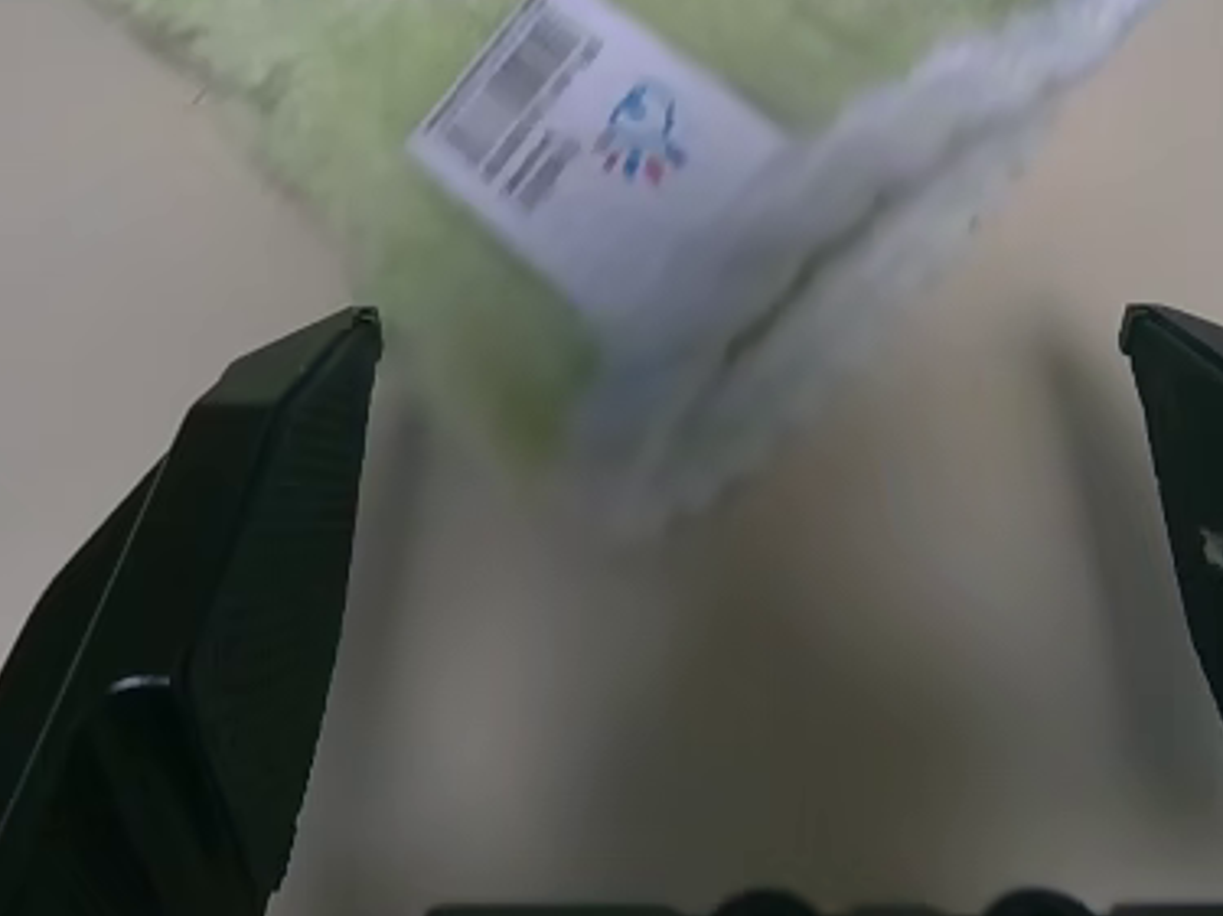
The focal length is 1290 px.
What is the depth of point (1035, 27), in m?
0.156
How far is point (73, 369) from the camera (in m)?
0.185
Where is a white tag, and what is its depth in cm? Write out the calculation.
Location: (585, 99)
Endpoints: (510, 241), (671, 52)
Span in the image = √((671 - 510)² + (241 - 52)²) = 248 px
True span ≈ 3.4 cm
Distance = focal length · true span / span in the image = 1290 · 3.4 / 248 = 17.7 cm
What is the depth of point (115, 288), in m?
0.190
